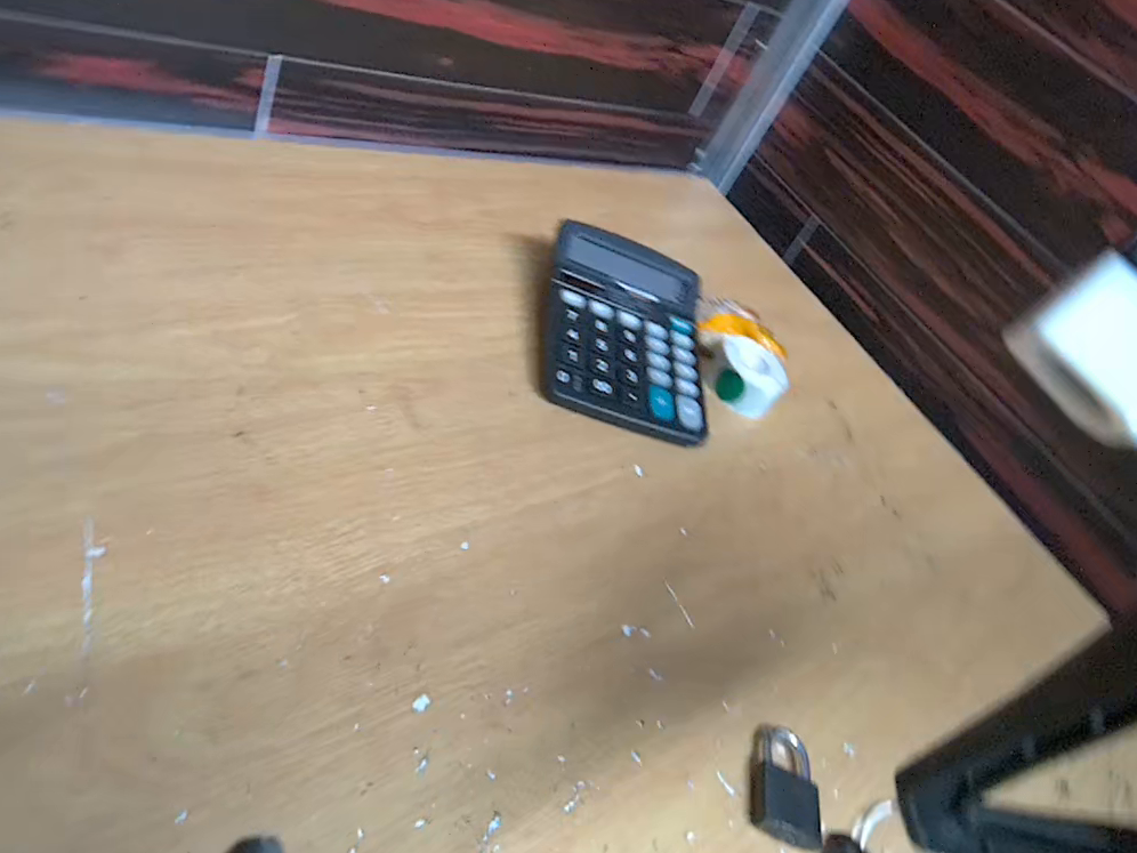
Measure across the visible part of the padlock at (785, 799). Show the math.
Real size ≈ 5.5 cm
Edges: (785, 729), (785, 841)
Size in the image = 841 - 729 = 112 px
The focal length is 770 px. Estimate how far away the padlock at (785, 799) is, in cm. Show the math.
Distance = focal length × real size / size in the image = 770 × 5.5 / 112 = 37.8 cm
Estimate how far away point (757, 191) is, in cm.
84.9
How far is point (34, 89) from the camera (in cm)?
46.6
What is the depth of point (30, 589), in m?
0.285
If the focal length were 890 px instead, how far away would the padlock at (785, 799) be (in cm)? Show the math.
Distance = focal length × real size / size in the image = 890 × 5.5 / 112 = 43.7 cm
